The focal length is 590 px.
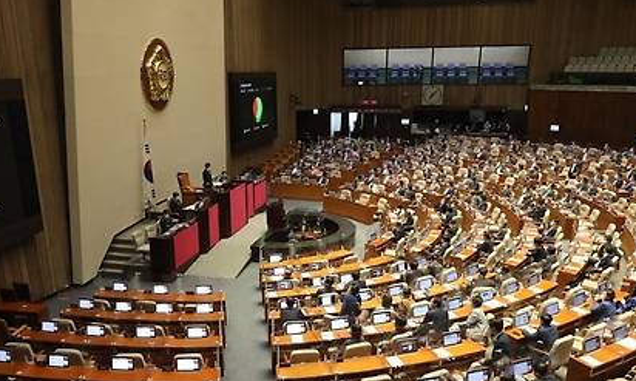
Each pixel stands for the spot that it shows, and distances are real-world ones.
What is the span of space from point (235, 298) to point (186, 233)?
298 centimetres

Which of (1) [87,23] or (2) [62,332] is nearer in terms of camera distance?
(2) [62,332]

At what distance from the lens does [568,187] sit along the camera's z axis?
23341 mm

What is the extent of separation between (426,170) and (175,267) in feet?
47.0

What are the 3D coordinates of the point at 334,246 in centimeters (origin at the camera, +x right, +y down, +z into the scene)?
(53, 188, 1985)

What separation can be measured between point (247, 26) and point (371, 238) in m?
14.1

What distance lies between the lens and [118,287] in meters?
13.6

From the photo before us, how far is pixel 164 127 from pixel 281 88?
50.3ft

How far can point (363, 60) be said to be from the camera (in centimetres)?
3875

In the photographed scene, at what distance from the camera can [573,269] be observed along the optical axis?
14.0 meters

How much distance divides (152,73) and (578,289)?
1377cm

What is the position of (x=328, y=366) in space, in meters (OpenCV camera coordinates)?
(0.16, 2.84, 9.41)

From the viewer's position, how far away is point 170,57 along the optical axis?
20290 millimetres

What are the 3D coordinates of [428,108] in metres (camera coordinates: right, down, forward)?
(6.94, -5.14, 38.15)

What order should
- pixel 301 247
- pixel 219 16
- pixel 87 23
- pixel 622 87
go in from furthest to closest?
pixel 622 87 > pixel 219 16 > pixel 301 247 > pixel 87 23

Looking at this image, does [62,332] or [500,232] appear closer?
[62,332]

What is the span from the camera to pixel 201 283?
16169 millimetres

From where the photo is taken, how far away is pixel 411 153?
3221 cm

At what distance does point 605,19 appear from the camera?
3473cm

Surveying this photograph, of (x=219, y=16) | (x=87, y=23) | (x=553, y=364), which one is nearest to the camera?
(x=553, y=364)

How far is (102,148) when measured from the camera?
53.4 feet

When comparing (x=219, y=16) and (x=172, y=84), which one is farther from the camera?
(x=219, y=16)

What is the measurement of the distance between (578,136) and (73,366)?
3070 centimetres
